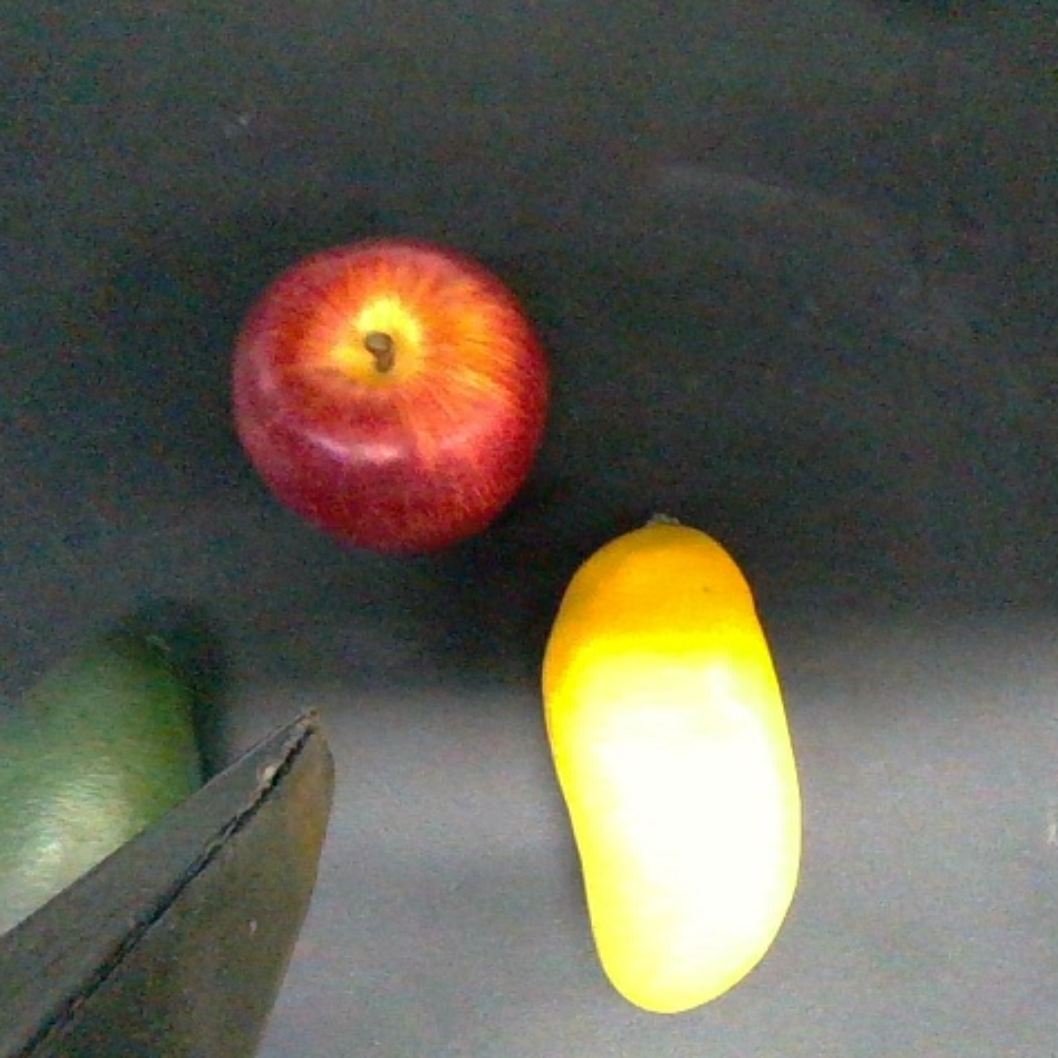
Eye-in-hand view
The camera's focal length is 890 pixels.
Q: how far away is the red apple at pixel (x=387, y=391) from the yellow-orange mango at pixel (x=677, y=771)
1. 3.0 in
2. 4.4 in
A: 2
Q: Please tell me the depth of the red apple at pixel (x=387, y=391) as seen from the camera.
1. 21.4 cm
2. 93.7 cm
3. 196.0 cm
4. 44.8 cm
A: 1
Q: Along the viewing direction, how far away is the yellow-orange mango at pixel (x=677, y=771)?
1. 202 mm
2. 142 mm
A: 1
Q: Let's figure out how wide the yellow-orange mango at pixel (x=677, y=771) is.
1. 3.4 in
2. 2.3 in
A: 2
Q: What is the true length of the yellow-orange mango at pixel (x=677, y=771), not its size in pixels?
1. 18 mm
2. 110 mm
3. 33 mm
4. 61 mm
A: 2
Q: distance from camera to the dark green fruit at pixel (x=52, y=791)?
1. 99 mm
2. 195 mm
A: 2
